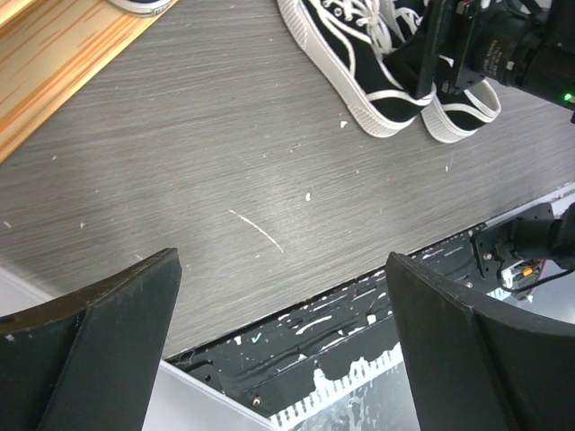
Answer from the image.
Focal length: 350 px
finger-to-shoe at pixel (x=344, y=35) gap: 33.6 centimeters.
